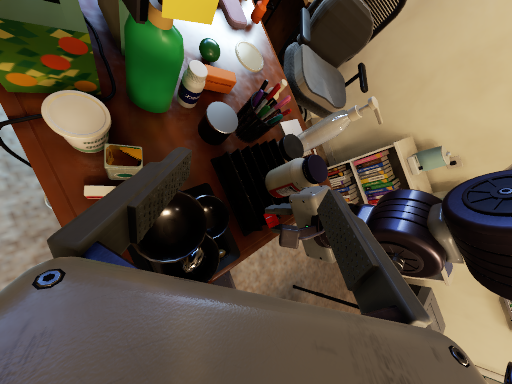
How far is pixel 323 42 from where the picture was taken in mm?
1280

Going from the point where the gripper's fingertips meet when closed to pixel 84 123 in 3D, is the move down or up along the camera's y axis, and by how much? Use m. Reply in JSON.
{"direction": "up", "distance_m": 0.090}

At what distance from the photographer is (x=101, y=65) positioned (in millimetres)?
366

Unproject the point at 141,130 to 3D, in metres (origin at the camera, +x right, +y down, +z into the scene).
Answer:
(-0.229, -0.123, 0.381)

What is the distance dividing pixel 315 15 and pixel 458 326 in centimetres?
276.6

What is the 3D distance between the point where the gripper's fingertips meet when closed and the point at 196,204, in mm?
83

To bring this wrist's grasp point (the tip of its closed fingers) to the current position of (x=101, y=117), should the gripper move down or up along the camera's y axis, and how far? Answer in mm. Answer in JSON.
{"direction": "up", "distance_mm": 103}

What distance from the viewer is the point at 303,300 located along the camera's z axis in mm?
1638

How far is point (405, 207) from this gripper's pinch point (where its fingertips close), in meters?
0.158

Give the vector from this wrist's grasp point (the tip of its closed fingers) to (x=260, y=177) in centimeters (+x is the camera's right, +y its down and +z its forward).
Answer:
(0.8, -2.6, 29.2)

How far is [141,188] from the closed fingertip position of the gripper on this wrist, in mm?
82

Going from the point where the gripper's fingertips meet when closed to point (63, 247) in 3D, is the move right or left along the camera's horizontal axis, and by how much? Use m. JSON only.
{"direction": "left", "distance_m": 0.058}

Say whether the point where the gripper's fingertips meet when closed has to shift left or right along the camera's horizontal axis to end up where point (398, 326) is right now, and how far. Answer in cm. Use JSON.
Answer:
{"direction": "right", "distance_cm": 3.6}

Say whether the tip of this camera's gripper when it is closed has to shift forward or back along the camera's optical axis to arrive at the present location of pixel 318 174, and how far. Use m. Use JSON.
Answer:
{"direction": "forward", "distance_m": 0.199}

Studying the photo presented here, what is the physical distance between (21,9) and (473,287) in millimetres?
2643

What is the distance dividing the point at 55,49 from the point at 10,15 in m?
0.044

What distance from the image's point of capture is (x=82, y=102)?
273 millimetres

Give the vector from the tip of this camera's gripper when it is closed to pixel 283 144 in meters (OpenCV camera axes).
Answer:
(0.069, -0.117, 0.353)

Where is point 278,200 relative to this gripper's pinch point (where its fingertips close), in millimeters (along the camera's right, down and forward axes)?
(52, 28, 318)

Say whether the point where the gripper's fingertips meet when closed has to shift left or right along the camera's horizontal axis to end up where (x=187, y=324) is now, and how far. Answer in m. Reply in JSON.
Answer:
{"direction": "left", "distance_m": 0.016}
